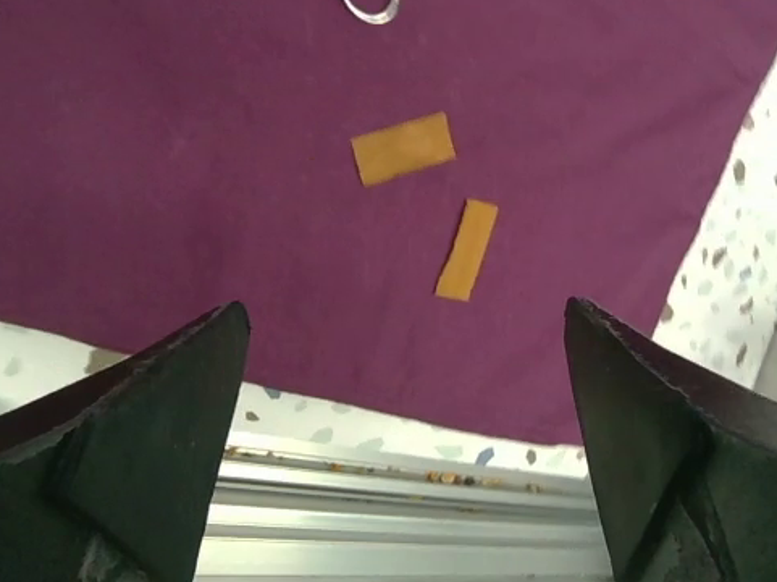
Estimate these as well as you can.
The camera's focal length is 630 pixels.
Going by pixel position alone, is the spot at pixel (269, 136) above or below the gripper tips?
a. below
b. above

b. above

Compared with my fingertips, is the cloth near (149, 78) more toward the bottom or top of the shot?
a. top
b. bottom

a. top

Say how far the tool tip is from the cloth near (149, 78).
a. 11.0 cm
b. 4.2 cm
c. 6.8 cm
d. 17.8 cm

d. 17.8 cm

